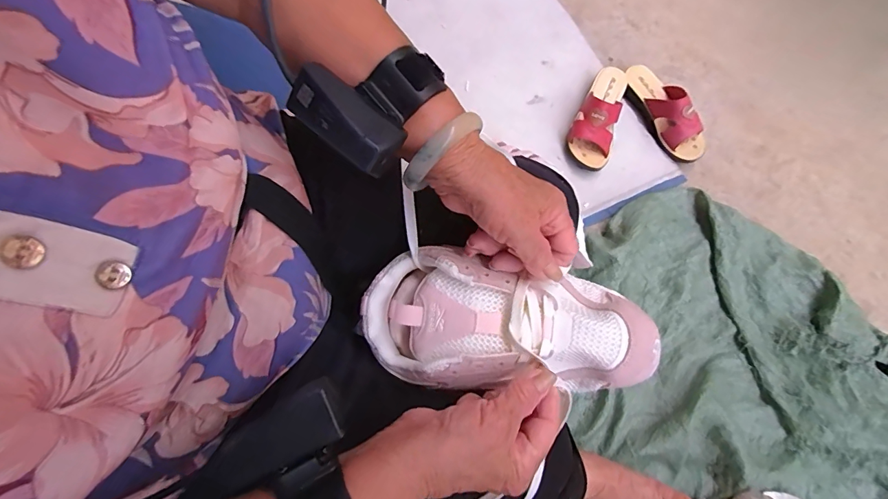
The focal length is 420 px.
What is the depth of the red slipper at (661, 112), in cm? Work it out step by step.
Edge pixels: (640, 64), (695, 161)
Physical size across the view ≈ 22.5 cm
Size in pixels = sqrt((695 - 640)^2 + (161 - 64)^2) = 112 px
Distance = focal length * physical size / size in pixels = 420 * 22.5 / 112 = 84.4 cm
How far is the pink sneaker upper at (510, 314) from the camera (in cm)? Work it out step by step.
Edge pixels: (362, 318), (655, 323)
Physical size across the view ≈ 22.8 cm
Size in pixels = sqrt((655 - 362)^2 + (323 - 318)^2) = 293 px
Distance = focal length * physical size / size in pixels = 420 * 22.8 / 293 = 32.7 cm
